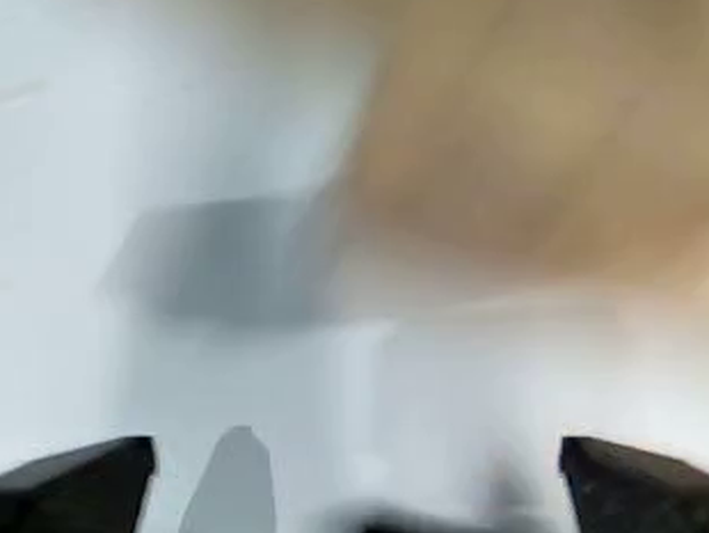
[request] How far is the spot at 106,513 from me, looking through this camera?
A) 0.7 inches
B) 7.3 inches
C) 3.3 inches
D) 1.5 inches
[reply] C) 3.3 inches
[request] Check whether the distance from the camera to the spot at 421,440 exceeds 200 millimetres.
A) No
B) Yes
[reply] A) No
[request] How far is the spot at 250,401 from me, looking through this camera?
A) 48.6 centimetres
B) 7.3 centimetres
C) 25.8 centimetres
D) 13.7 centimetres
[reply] D) 13.7 centimetres
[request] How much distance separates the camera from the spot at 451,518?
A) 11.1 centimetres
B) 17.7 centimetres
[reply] A) 11.1 centimetres
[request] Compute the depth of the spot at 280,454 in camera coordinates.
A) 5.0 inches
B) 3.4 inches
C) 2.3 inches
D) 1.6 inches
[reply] A) 5.0 inches
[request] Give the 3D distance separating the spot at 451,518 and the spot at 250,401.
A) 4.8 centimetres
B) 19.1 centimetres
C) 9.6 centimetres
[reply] A) 4.8 centimetres
